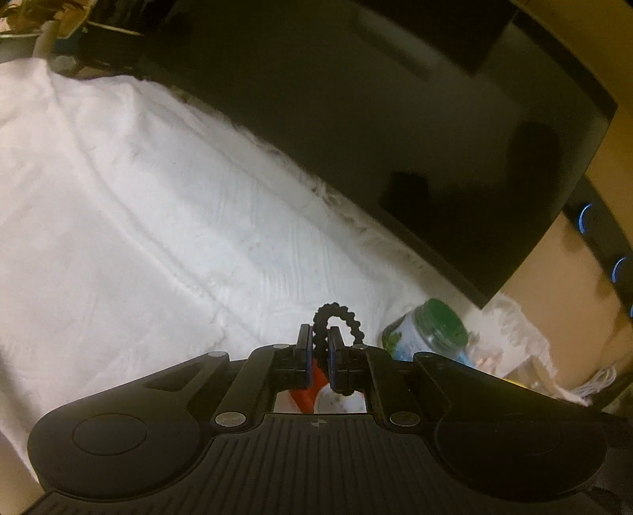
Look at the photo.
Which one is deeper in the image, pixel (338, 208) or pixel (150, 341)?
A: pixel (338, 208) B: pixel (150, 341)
A
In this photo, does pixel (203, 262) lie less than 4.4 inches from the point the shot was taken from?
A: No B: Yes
A
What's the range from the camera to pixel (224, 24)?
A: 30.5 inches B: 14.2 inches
B
